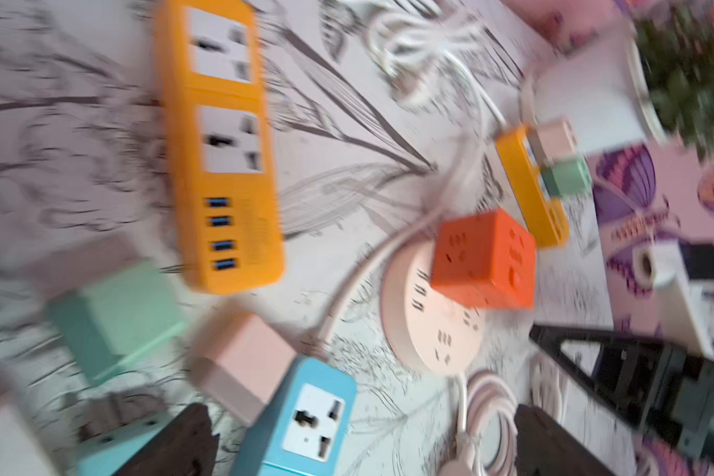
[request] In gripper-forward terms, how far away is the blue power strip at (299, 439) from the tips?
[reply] ~65 millimetres
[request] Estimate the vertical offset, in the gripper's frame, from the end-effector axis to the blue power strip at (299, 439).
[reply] 104 millimetres down
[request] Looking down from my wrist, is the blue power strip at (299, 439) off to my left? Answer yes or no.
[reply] yes
